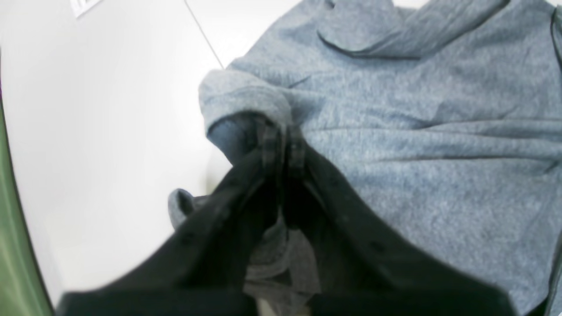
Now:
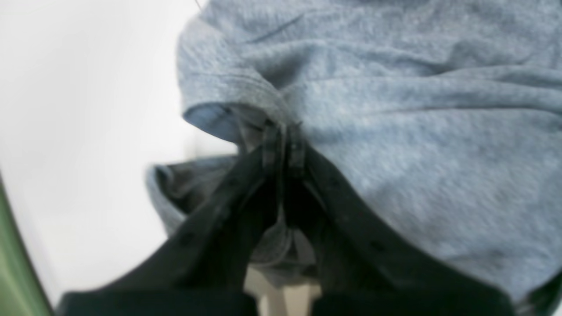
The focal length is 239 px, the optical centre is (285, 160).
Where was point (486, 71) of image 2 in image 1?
[469, 126]
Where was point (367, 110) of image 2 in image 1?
[368, 158]
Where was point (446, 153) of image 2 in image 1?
[438, 195]
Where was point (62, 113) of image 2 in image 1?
[94, 154]
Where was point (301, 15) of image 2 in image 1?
[309, 76]
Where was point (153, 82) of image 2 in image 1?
[178, 128]
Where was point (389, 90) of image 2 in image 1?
[387, 140]
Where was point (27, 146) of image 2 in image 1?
[58, 183]
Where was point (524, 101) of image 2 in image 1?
[504, 150]
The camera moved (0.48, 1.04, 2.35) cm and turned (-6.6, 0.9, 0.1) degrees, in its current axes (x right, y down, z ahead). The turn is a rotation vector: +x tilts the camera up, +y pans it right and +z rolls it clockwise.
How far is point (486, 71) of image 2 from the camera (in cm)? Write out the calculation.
Match in image 1: (469, 126)
Lens distortion: small
Corrected for the turn = (469, 126) rotated by (6.6, -0.9, -0.1) degrees = (467, 98)
Shift in y = 98 - 71 = 27 px
Pixels from centre = 98 - 160 = -62 px
Depth = (focal length * move down - pixels from centre * move ahead) / shift = (239 * 1.04 - (-62) * 2.35) / 27 = (248.56 - (-145.7)) / 27 = 394.26 / 27 = 14.6 cm
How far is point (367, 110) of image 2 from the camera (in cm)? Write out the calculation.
Match in image 1: (368, 158)
Lens distortion: small
Corrected for the turn = (368, 158) rotated by (6.6, -0.9, -0.1) degrees = (364, 130)
Shift in y = 130 - 110 = 20 px
Pixels from centre = 130 - 160 = -30 px
Depth = (focal length * move down - pixels from centre * move ahead) / shift = (239 * 1.04 - (-30) * 2.35) / 20 = (248.56 - (-70.5)) / 20 = 319.06 / 20 = 16.0 cm
